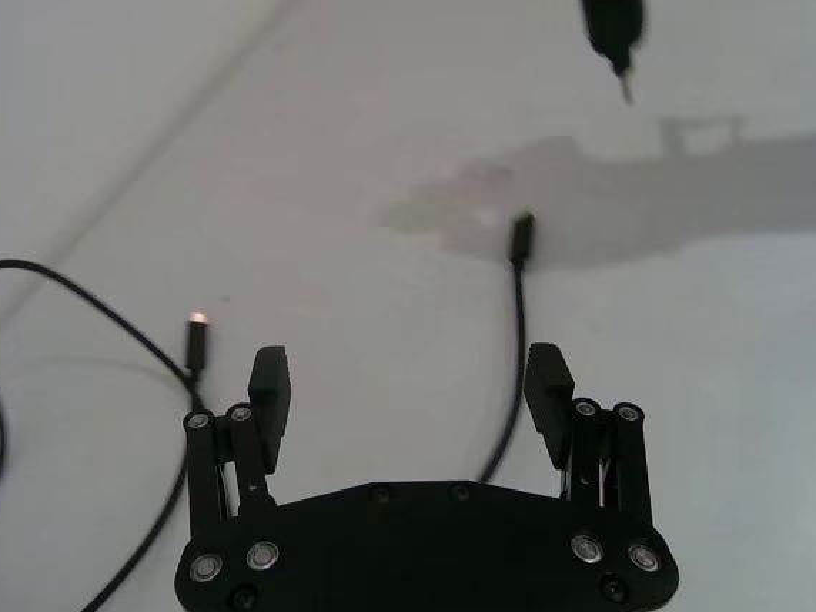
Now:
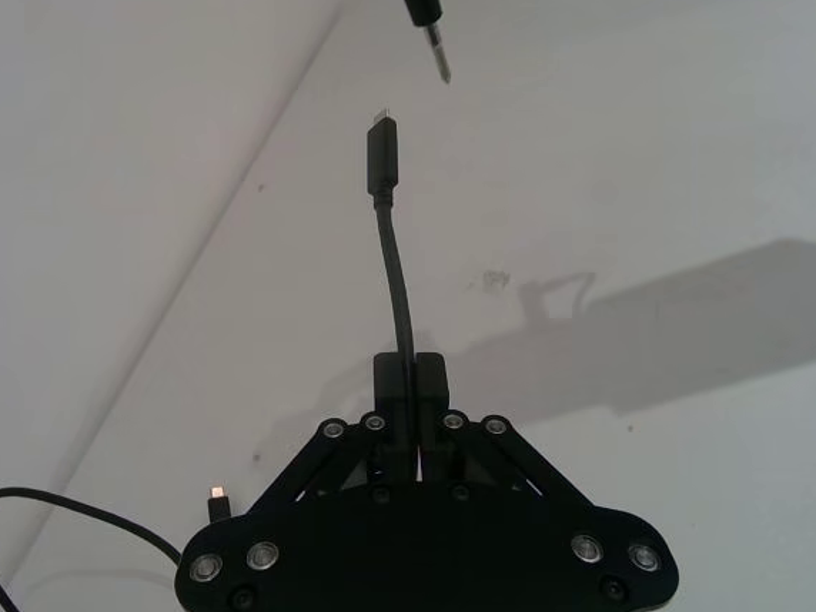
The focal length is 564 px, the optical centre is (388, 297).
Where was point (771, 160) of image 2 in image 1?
out of view
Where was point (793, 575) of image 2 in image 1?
[754, 532]
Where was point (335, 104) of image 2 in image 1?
[436, 23]
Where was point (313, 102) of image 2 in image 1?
[414, 15]
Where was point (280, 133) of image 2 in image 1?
[374, 36]
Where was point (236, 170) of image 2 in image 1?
[322, 60]
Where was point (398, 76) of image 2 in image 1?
[505, 12]
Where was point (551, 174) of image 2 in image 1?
[631, 138]
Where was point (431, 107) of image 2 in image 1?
[530, 49]
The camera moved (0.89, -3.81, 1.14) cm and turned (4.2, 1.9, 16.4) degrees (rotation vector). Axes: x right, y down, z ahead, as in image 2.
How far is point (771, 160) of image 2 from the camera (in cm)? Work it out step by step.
In image 1: out of view, so can't triangulate
Estimated depth ≈ 34.0 cm
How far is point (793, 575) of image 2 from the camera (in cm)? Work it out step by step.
In image 1: (754, 532)
Lens distortion: small
Without the rotation = (754, 532) rotated by (-4.2, -1.9, -16.4) degrees = (794, 463)
Parallax in y = 463 − 575 = -112 px
Pixels from centre = 463 − 297 = 166 px
Depth = (focal length × move down − pixels from centre × move ahead) ÷ parallax = (564 × (-3.81) − 166 × 1.14) ÷ (-112) = (-2148.84 − 189.24) ÷ (-112) = -2338.08 ÷ (-112) = 20.9 cm
